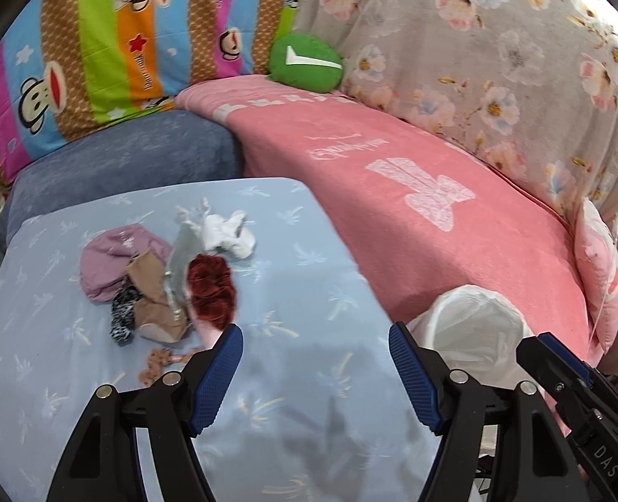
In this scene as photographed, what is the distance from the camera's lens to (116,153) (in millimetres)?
516

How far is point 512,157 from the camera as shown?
0.676 m

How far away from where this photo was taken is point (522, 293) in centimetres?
33.7

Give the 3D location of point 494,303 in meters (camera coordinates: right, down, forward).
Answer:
(0.298, 0.083, 0.330)

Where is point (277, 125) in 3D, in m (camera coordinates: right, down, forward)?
(-0.081, -0.314, 0.590)

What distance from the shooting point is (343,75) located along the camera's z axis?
101.0cm

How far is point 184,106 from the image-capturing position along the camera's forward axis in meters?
0.767

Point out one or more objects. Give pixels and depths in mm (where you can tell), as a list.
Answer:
- blue cushion (122, 161): 491 mm
- mauve cloth (113, 265): 245 mm
- pink pillow (600, 278)
- dark red scrunchie (209, 286): 235 mm
- green round cushion (306, 64): 931 mm
- pink blanket (416, 185): 499 mm

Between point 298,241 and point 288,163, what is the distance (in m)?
0.243

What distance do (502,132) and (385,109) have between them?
20.63 inches

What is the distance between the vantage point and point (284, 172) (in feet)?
1.845

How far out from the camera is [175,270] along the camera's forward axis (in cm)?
23.9

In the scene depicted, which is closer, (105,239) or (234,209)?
(105,239)

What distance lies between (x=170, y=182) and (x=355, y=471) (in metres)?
0.688

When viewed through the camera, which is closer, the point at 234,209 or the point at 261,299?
the point at 261,299

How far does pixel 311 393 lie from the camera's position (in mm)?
230

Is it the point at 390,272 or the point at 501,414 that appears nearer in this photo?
the point at 501,414

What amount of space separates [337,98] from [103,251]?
102.9 centimetres
